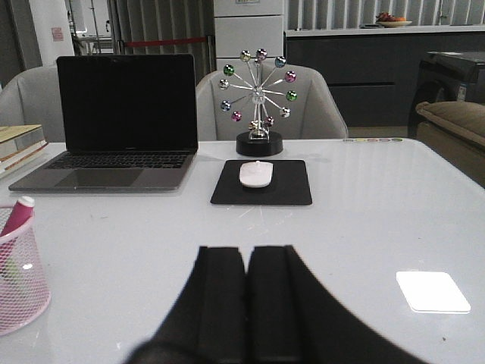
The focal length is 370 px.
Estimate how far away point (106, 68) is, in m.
0.802
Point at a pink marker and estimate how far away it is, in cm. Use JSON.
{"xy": [23, 210], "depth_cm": 35.4}
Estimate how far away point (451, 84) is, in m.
1.758
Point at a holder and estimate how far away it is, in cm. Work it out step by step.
Location: (24, 291)
Edge pixels: (25, 222), (25, 324)
Size in the image = 324 - 222 = 102 px
Actual size ~ 10.3 cm
Depth = focal length * actual size / size in the image = 370 * 10.3 / 102 = 37.4 cm
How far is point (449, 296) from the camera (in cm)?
38.3
